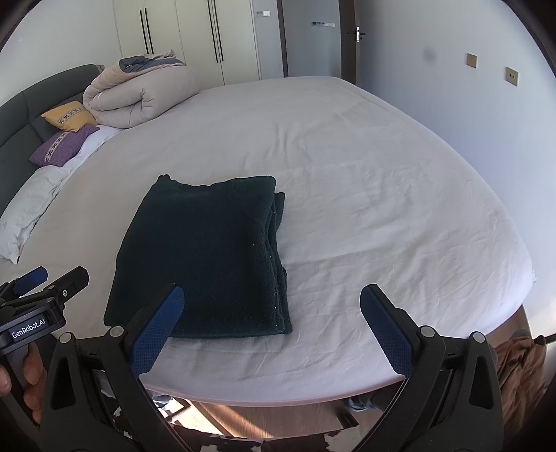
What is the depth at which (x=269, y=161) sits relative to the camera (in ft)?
1.563

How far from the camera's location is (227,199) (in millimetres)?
377

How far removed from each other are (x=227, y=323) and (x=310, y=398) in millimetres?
134

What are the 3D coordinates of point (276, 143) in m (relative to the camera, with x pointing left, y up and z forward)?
(-0.013, 0.216, 0.542)

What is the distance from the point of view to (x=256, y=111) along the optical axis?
0.766m

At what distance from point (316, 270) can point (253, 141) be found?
42.4 centimetres

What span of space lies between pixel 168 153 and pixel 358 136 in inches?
23.16

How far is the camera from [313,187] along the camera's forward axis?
398 millimetres

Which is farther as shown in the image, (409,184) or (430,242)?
(409,184)

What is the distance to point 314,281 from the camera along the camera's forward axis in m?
0.274

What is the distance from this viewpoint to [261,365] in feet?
0.685

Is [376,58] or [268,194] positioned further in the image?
[376,58]

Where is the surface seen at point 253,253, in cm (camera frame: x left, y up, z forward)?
(2.5, -4.0, 29.6)

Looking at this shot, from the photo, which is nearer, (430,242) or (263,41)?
(430,242)

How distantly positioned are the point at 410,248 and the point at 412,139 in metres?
0.455

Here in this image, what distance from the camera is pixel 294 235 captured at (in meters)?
0.326

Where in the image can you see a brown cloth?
[518, 369]

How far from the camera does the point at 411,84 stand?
1125 millimetres
